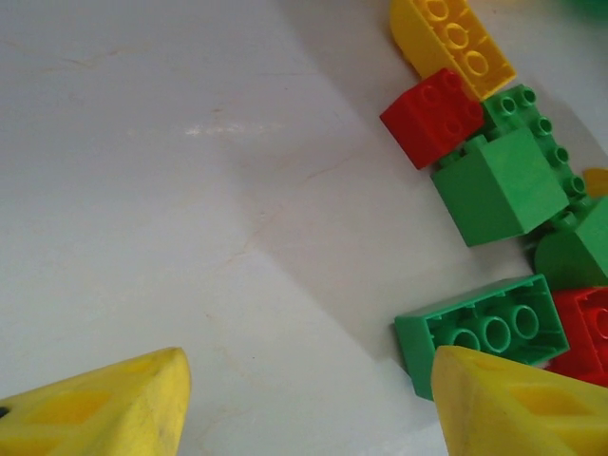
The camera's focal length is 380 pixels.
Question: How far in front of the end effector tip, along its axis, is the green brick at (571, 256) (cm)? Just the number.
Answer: 7.2

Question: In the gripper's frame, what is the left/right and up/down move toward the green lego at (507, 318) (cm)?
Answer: 7.9 right; 2.5 down

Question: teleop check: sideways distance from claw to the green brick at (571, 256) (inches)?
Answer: 4.5 right

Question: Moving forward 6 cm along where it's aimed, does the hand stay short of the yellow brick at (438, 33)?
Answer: Yes.

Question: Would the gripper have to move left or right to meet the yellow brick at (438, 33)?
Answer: right

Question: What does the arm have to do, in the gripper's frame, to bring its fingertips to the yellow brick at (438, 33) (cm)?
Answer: 6.0 right; 7.9 up; 12.7 forward

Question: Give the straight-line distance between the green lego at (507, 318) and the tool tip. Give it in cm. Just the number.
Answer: 9.7

